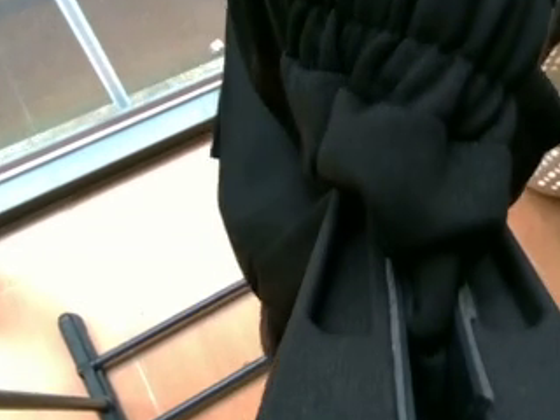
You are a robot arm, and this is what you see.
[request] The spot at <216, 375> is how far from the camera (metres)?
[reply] 1.251
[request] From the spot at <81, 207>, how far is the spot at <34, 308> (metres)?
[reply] 0.245
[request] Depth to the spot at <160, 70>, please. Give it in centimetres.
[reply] 130.5
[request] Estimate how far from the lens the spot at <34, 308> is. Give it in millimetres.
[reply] 1317
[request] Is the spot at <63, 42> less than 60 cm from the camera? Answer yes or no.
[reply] No
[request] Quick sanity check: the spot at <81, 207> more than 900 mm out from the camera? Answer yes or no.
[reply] Yes
